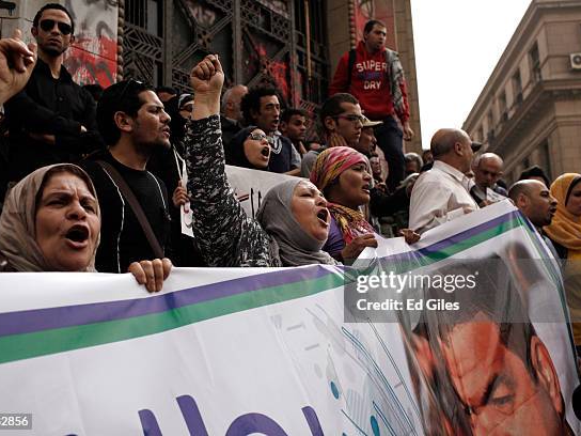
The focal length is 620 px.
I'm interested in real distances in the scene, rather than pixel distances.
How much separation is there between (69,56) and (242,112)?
1.78 m

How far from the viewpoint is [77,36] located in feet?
17.8

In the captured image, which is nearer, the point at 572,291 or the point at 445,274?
the point at 445,274

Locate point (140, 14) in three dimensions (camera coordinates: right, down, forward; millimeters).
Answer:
(-1687, -2287, 6966)

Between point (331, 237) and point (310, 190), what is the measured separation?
1.22 ft

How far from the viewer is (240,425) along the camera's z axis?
60.9 inches

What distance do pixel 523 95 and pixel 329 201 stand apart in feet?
113

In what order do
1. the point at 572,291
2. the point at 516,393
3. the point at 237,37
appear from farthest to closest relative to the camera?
the point at 237,37
the point at 572,291
the point at 516,393

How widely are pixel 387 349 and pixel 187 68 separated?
20.1 ft

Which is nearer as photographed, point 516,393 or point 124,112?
point 516,393

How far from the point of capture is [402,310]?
7.48 ft

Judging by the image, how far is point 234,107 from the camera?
16.9 ft

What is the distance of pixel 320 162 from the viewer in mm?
3418

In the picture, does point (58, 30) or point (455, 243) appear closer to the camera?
point (455, 243)

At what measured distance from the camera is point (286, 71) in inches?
373

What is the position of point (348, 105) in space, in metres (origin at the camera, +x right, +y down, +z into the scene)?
(0.42, -0.82, 4.52)

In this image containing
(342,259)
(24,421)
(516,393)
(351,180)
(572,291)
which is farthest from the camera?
(572,291)

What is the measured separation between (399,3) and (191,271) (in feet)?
44.2

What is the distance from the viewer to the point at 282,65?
30.8ft

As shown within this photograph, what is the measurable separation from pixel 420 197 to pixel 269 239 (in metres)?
1.22

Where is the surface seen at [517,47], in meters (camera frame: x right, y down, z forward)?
(12.67, -9.51, 34.80)

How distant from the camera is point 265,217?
285 cm

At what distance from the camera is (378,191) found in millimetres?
5218
